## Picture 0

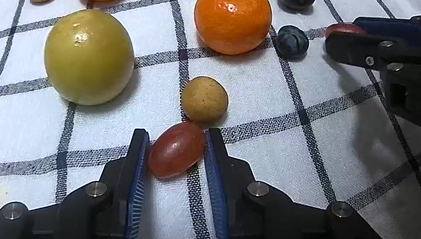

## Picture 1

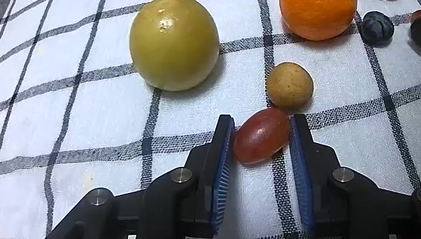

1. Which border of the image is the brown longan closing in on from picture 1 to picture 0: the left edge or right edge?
left edge
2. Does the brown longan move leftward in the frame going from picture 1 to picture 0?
yes
